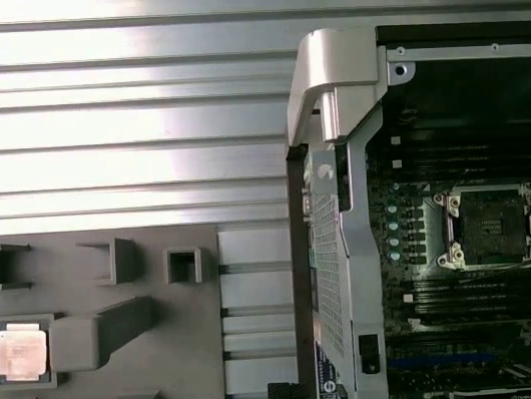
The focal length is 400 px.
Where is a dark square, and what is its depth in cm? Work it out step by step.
Position in the image: (492, 218)
Opposite edges: (492, 192), (494, 263)
Apparent span = √((494 − 492)² + (263 − 192)²) = 71 px
Real span ≈ 6.4 cm
Depth = focal length × real span ÷ apparent span = 400 × 6.4 ÷ 71 = 36.1 cm
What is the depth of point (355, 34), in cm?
20.3
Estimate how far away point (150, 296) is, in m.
0.36
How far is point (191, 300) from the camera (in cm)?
36.2
